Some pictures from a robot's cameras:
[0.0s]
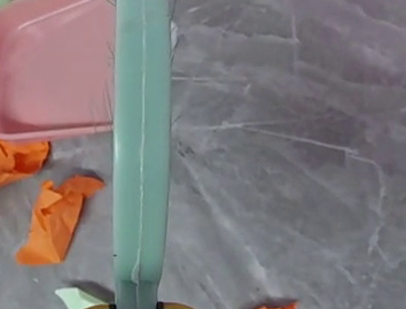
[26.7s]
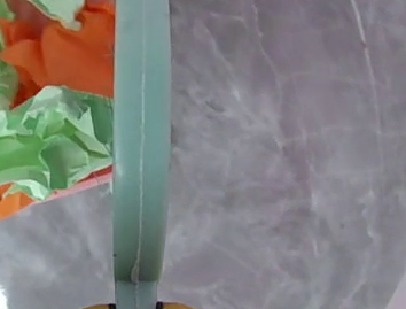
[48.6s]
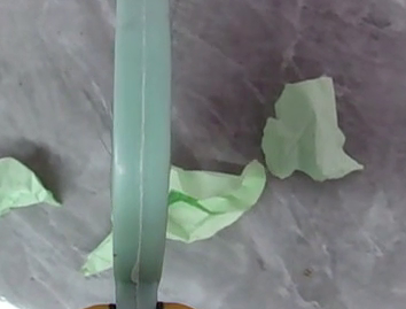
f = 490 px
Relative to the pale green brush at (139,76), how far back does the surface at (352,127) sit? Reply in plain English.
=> Roughly 17.7cm.
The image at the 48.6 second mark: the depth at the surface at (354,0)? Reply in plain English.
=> 25.7cm, roughly.
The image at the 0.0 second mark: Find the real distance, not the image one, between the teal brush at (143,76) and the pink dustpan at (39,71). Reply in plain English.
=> roughly 34.4cm
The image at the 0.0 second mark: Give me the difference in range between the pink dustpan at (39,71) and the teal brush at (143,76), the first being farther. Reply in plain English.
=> By about 31.4cm.
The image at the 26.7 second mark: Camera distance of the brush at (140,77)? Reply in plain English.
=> That's 7.7cm.
